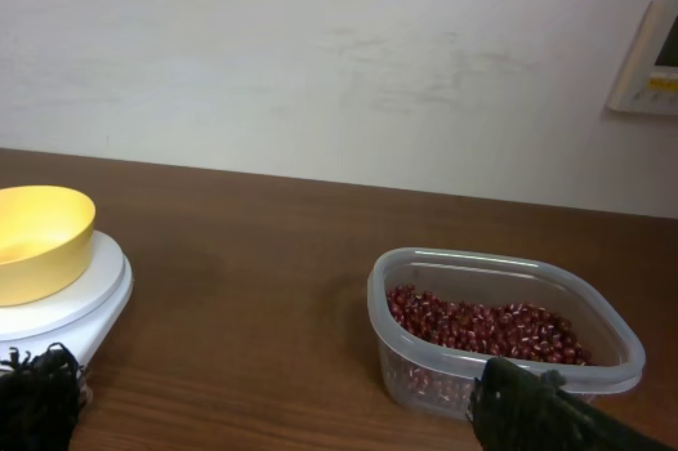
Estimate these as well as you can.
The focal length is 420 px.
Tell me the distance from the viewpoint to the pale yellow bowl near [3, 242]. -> 36.0 cm
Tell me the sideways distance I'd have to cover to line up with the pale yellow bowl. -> Left by 24.3 cm
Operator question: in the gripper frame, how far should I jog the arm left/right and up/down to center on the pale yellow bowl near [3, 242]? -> Left by 24.3 cm and down by 9.4 cm
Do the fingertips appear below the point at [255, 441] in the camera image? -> No
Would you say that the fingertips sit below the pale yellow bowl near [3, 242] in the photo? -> Yes
